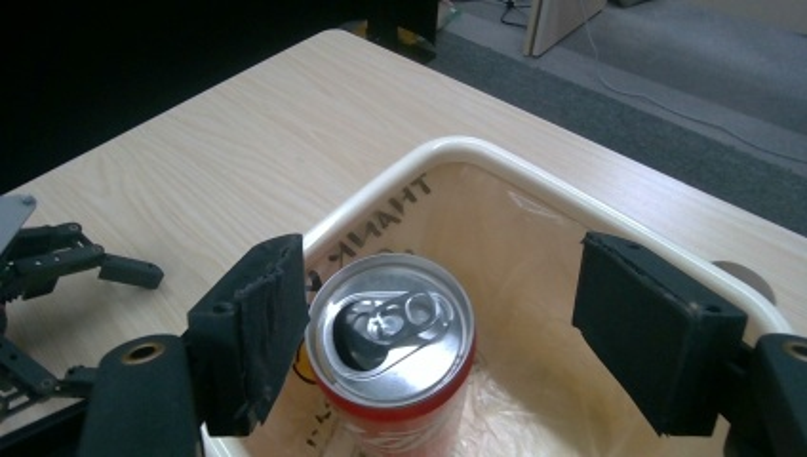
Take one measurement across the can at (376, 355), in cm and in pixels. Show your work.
Real span ≈ 5.0 cm
Edges: (309, 355), (472, 355)
Apparent span = 472 − 309 = 163 px
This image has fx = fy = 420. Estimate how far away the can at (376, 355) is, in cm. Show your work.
Distance = focal length × real span ÷ apparent span = 420 × 5.0 ÷ 163 = 12.9 cm
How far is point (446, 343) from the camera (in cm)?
12.7
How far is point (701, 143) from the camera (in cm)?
130.8
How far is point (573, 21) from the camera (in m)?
1.705
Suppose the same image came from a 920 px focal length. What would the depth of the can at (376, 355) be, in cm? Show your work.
Distance = focal length × real span ÷ apparent span = 920 × 5.0 ÷ 163 = 28.2 cm
